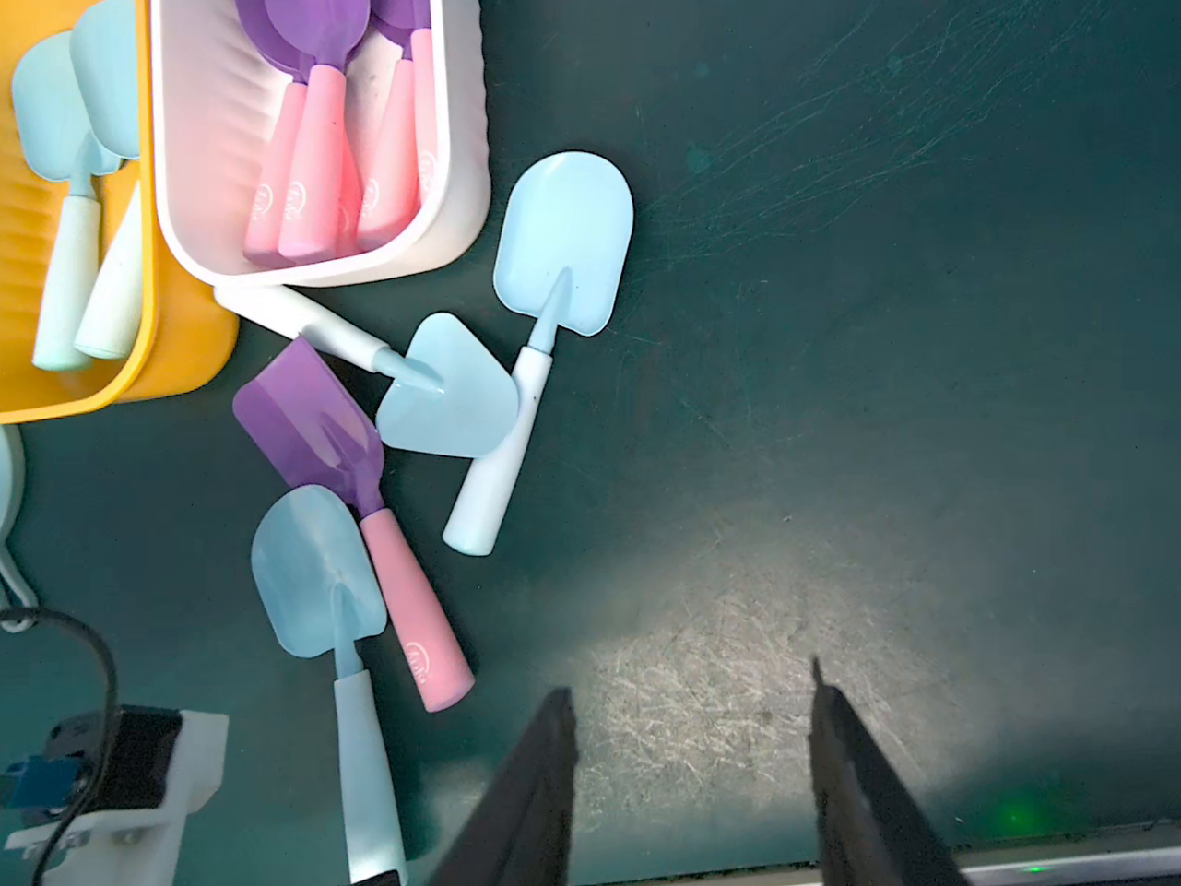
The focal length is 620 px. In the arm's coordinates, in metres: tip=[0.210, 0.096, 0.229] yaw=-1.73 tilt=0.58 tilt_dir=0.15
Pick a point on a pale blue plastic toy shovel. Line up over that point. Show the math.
Pale blue plastic toy shovel: at (307, 553)
Where the gripper would land: (768, 537)
Offset right in the image ≈ -0.259 m
Offset up in the image ≈ -0.016 m
Image right, in the arm's axes = (cos(yaw), sin(yaw)) = (cos(-1.73), sin(-1.73)) = (-0.159, -0.987)
Image up, in the arm's axes = (-sin(yaw), cos(yaw)) = (0.987, -0.159)
Move = offset right * image right + offset up * image up = -0.259 * (-0.159, -0.987) + (-0.016) * (0.987, -0.159) = (0.025, 0.258) m
New position = tip + move = (0.210, 0.096) + (0.025, 0.258) = (0.235, 0.354) m
Distance to move = sqrt(0.025^2 + 0.258^2) = 0.259 m
Lined up before the move (within 0.02 m)? 0.259 >= 0.02, so no
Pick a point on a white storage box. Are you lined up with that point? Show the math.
White storage box: at (215, 84)
Where the gripper would land: (768, 537)
Offset right in the image ≈ -0.302 m
Offset up in the image ≈ 0.227 m
Image right, in the arm's axes = (cos(yaw), sin(yaw)) = (cos(-1.73), sin(-1.73)) = (-0.159, -0.987)
Image up, in the arm's axes = (-sin(yaw), cos(yaw)) = (0.987, -0.159)
Move = offset right * image right + offset up * image up = -0.302 * (-0.159, -0.987) + 0.227 * (0.987, -0.159) = (0.272, 0.262) m
New position = tip + move = (0.210, 0.096) + (0.272, 0.262) = (0.482, 0.358) m
Distance to move = sqrt(0.272^2 + 0.262^2) = 0.378 m
Lined up (within 0.02 m)? 0.378 >= 0.02, so no
